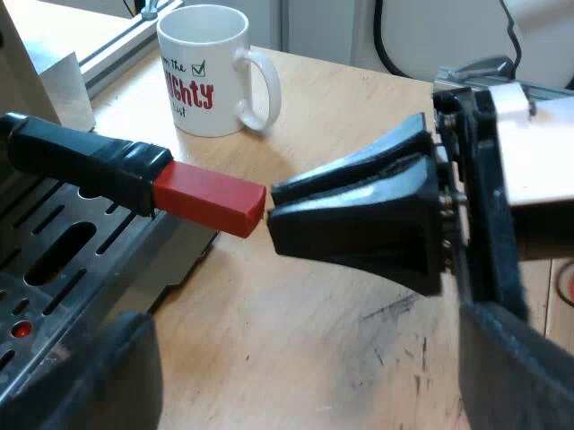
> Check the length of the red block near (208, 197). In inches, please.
around 1.9 in
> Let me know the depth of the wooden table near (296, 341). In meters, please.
Roughly 0.359 m.
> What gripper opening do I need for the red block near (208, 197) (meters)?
About 0.024 m.
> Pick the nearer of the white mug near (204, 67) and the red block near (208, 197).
Pretty sure it's the red block.
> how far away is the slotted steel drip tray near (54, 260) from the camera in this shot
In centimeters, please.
Close to 33.9 cm.
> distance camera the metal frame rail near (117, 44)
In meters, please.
Maybe 0.594 m.
